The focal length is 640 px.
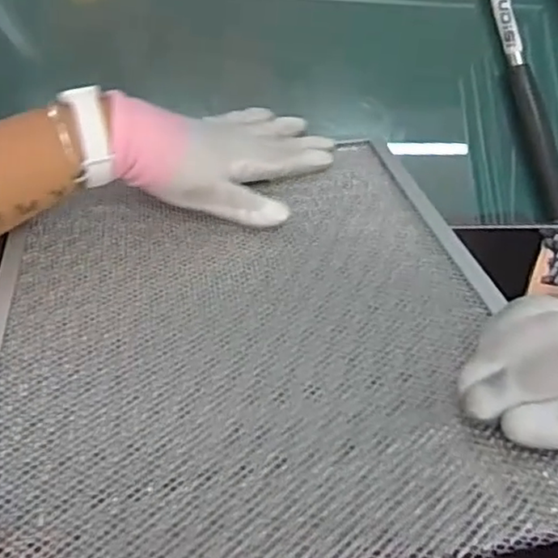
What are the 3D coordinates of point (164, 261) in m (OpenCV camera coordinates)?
(-0.072, -0.012, 0.392)

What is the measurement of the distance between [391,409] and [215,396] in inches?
3.26

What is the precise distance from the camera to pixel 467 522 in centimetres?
25.7

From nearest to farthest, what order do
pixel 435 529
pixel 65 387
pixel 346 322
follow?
pixel 435 529 → pixel 65 387 → pixel 346 322

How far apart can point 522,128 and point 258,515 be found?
0.41 meters

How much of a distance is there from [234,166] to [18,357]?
0.19 metres

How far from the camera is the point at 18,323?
13.77 inches

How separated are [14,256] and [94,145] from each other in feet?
0.28

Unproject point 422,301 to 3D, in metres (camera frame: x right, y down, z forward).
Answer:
(0.078, 0.011, 0.362)

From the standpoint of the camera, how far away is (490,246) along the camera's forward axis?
96.0 cm

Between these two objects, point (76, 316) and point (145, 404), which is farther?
point (76, 316)

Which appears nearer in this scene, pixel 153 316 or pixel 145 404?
pixel 145 404

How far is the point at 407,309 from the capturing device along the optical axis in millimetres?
360

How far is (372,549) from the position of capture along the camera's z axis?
257 mm

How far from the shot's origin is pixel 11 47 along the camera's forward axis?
990 mm

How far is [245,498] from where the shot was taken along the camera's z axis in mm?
273

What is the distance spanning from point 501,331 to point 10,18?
94.8 cm

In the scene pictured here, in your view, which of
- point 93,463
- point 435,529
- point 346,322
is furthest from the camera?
point 346,322

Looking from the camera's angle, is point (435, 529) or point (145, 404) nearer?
point (435, 529)

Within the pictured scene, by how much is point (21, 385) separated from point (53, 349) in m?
0.03

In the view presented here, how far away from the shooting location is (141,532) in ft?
0.86

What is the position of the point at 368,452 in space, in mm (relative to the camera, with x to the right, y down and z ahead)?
(37, 74, 289)

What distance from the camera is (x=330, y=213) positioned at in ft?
1.42
